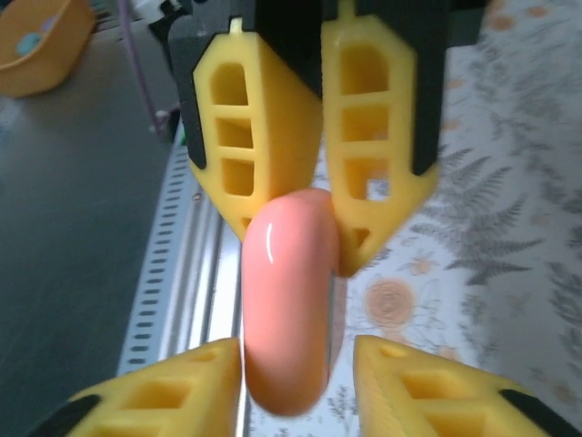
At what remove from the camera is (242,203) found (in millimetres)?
98

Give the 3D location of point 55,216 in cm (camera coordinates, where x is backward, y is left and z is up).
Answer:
(-45.1, 30.5, 0.3)

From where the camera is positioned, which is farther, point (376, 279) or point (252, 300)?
point (376, 279)

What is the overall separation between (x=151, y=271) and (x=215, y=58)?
0.321 m

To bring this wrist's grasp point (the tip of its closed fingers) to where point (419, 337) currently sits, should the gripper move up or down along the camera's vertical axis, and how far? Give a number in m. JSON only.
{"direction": "down", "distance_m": 0.055}

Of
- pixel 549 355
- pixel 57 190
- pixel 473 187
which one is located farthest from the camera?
pixel 57 190

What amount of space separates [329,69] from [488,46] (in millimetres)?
407

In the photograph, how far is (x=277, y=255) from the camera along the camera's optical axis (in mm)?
79

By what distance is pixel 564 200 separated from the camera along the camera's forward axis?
28.8cm

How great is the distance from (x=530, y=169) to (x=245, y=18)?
1.035ft

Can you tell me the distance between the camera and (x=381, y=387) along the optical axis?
0.067m

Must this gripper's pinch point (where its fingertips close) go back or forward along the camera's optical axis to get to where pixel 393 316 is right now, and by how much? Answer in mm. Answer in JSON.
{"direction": "forward", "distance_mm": 188}

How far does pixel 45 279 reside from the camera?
0.403 m

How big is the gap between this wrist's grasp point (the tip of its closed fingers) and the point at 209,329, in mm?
248

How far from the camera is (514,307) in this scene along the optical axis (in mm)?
261

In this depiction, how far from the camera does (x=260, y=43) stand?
0.085m

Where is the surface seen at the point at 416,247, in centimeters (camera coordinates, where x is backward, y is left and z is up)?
(-30.4, -10.5, -2.5)

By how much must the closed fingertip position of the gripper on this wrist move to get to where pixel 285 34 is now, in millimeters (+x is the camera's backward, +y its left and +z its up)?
(-2, 3, 85)

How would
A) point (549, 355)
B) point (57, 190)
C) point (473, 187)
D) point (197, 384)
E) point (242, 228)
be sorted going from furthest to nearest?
1. point (57, 190)
2. point (473, 187)
3. point (549, 355)
4. point (242, 228)
5. point (197, 384)

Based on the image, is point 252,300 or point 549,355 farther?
point 549,355

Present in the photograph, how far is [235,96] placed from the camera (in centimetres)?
9.7

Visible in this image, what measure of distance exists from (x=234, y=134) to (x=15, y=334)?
42.4 cm

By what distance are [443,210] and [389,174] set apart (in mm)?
257

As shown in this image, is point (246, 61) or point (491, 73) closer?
point (246, 61)

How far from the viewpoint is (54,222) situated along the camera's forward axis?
17.57 inches

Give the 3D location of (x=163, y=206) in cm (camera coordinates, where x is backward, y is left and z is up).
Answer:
(-40.8, 15.0, 1.4)

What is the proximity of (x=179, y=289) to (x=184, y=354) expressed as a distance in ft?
0.930
